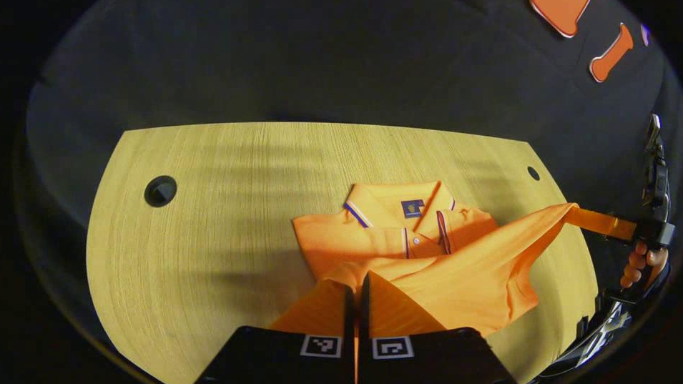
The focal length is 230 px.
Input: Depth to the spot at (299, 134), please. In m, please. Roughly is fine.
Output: About 0.38 m
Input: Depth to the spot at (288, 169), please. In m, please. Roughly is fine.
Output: About 0.34 m
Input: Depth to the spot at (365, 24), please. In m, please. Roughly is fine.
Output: About 0.21 m
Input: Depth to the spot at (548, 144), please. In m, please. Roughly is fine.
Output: About 0.52 m
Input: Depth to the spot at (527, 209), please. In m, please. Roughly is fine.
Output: About 0.39 m
